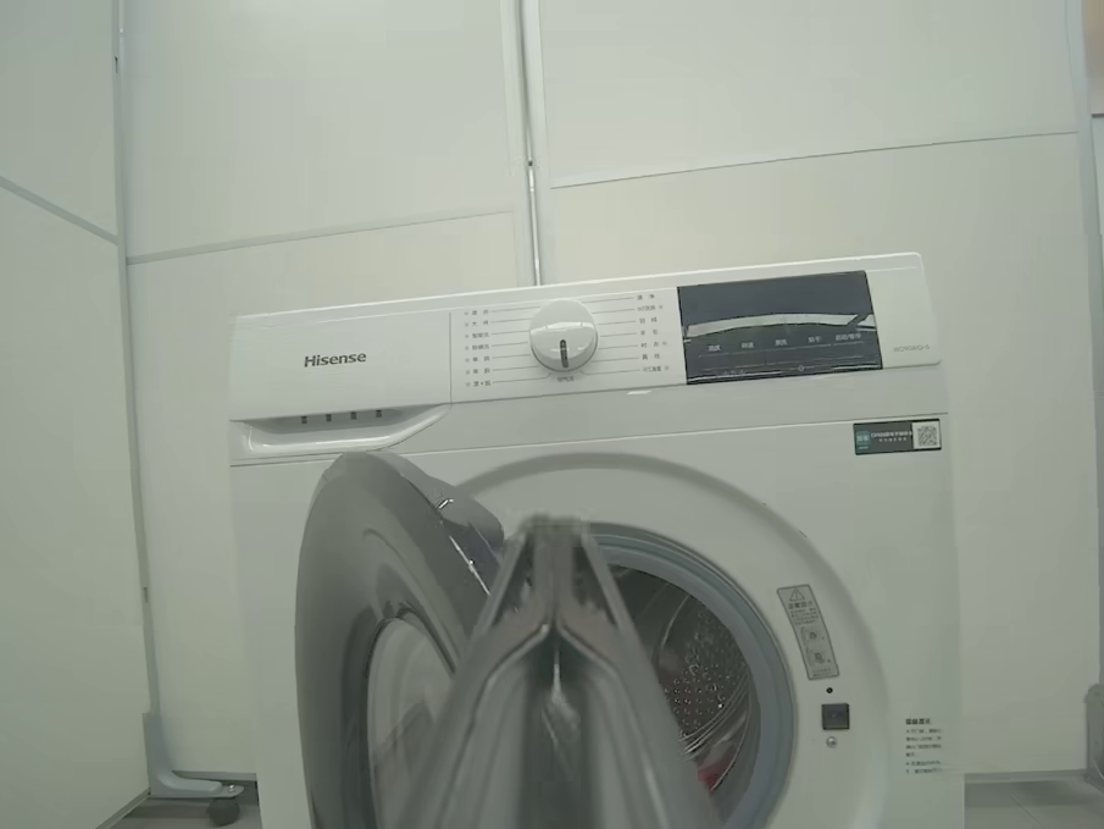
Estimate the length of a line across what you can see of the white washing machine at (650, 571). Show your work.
Physical size: about 54.2 cm
Edge pixels: (239, 580), (956, 565)
Apparent size = sqrt((956 - 239)^2 + (580 - 565)^2) = 717 px
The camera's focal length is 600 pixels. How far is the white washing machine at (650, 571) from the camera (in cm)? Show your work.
Distance from the camera = focal length * physical size / apparent size = 600 * 54.2 / 717 = 45.4 cm
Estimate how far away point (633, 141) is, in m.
0.828
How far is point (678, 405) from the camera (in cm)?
42.6
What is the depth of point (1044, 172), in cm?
76.3
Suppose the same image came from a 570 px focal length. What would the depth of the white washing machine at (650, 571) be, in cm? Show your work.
Distance from the camera = focal length * physical size / apparent size = 570 * 54.2 / 717 = 43.1 cm
